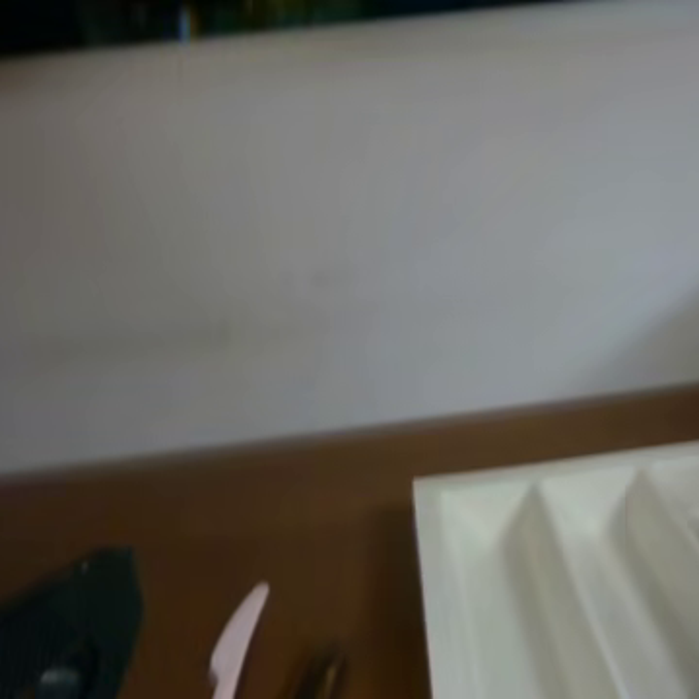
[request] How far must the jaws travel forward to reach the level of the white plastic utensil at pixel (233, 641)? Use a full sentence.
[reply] Ignoring sideways offset, the white plastic utensil at pixel (233, 641) is ahead of the fingertips along the tool axis by 8.7 inches.
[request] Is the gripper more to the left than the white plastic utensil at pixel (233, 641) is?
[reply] No
